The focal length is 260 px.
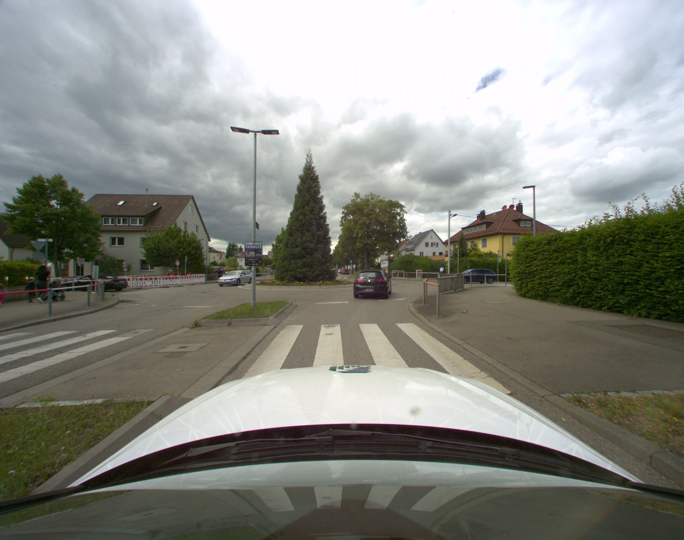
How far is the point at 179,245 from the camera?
3038 centimetres

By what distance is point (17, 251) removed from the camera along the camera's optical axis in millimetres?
34692

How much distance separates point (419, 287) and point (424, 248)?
179 ft

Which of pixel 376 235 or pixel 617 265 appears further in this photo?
pixel 376 235

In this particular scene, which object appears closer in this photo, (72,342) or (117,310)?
(72,342)

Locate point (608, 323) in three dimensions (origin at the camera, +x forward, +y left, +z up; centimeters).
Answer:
(603, -616, -129)

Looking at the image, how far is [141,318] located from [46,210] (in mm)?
28913

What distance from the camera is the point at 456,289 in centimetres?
1554

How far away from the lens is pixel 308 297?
13471 millimetres

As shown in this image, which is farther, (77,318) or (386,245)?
(386,245)

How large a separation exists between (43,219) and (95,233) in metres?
4.20

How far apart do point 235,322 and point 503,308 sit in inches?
329

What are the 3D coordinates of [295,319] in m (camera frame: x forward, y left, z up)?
(7.76, 1.54, -1.52)

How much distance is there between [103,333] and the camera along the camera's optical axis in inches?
258

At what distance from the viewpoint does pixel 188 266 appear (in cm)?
3135

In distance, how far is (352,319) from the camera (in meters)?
7.62

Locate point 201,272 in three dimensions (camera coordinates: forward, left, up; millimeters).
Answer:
(32471, 18404, -547)

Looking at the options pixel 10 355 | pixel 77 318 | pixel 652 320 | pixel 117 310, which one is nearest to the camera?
pixel 10 355

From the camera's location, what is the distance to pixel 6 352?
4.99m

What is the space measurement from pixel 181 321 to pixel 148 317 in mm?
1797

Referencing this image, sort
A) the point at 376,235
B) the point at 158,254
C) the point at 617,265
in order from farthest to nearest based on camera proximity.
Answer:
the point at 376,235, the point at 158,254, the point at 617,265

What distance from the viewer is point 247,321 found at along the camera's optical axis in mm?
7164

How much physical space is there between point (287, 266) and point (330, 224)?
6159 mm
